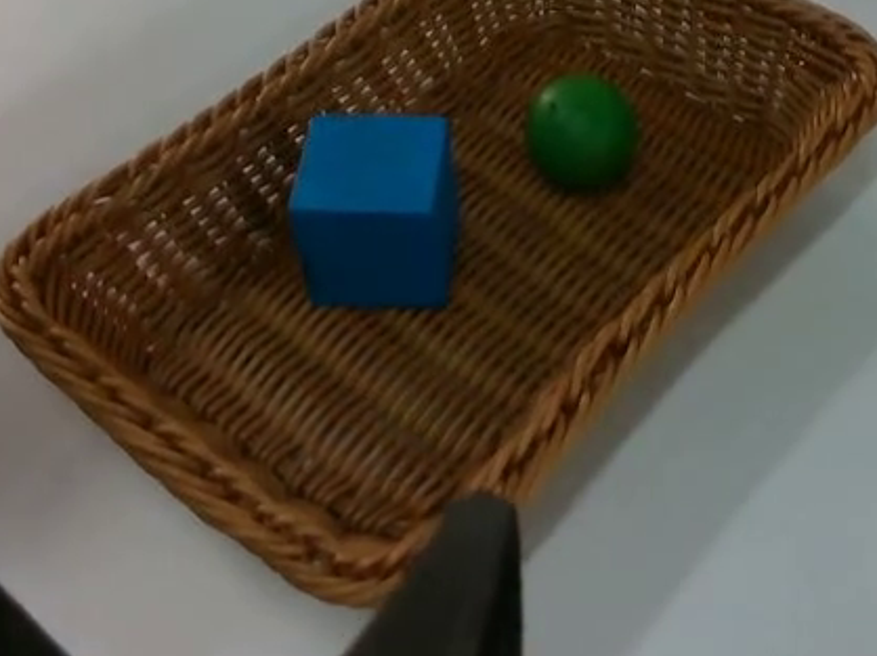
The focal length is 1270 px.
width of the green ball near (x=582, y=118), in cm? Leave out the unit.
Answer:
4
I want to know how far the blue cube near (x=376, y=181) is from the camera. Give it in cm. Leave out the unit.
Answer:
44
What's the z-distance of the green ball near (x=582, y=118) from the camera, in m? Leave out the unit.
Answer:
0.48
